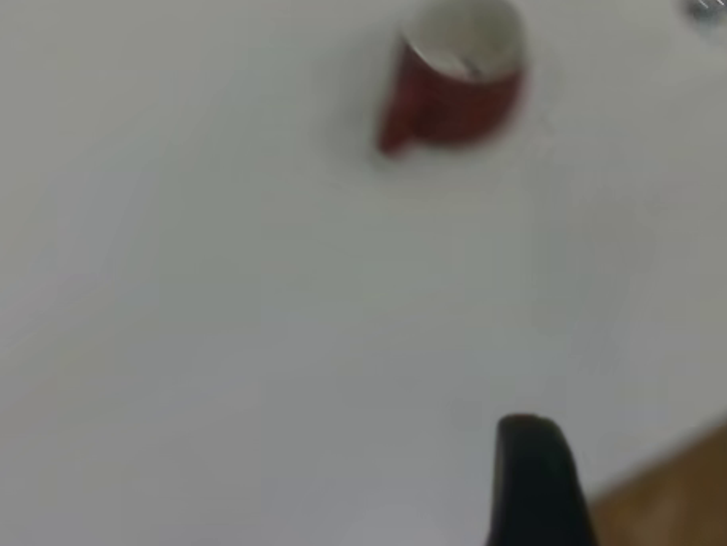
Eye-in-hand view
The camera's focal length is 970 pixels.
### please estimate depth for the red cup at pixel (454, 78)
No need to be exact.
around 0.59 metres

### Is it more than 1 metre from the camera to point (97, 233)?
no

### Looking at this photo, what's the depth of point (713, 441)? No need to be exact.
around 0.58 metres

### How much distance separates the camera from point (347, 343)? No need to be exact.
around 0.60 metres

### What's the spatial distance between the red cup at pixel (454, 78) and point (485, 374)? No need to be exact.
around 0.18 metres

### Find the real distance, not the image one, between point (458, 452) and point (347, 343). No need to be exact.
around 0.10 metres

